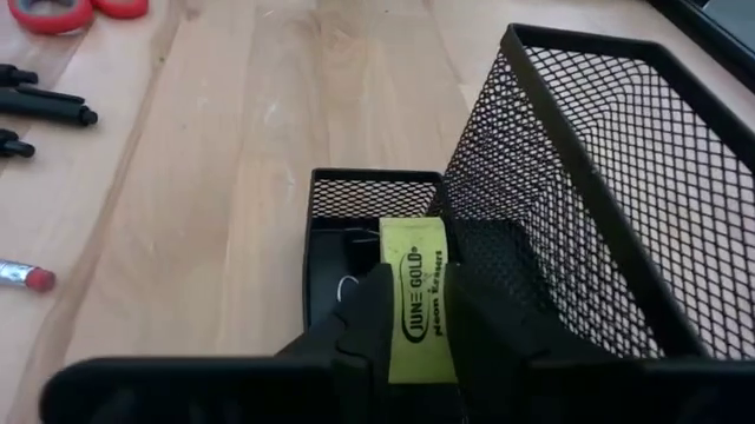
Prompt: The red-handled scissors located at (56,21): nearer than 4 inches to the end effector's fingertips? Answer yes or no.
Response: no

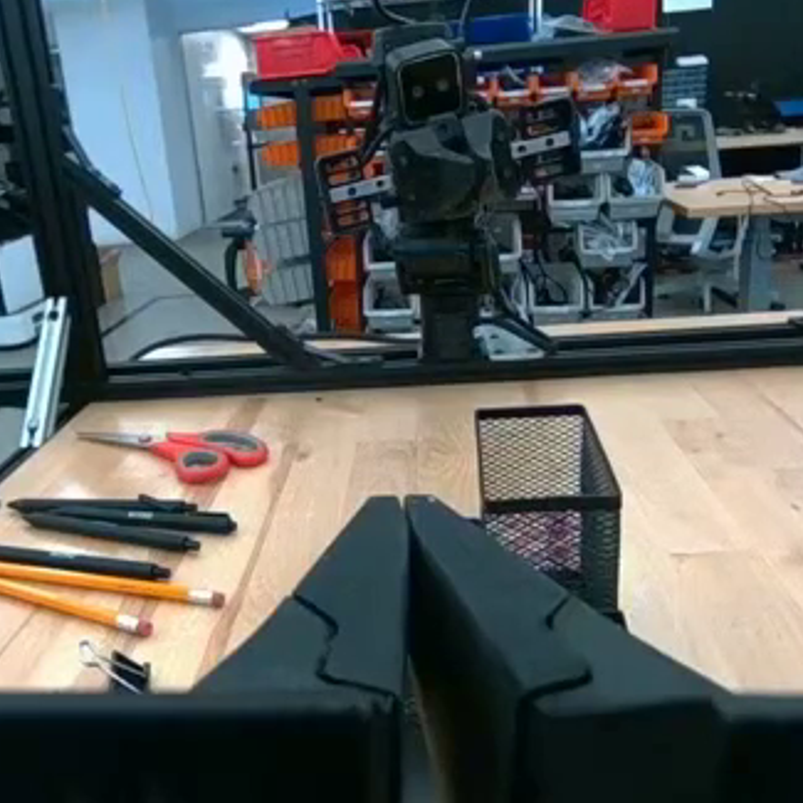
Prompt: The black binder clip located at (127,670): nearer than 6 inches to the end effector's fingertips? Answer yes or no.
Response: no

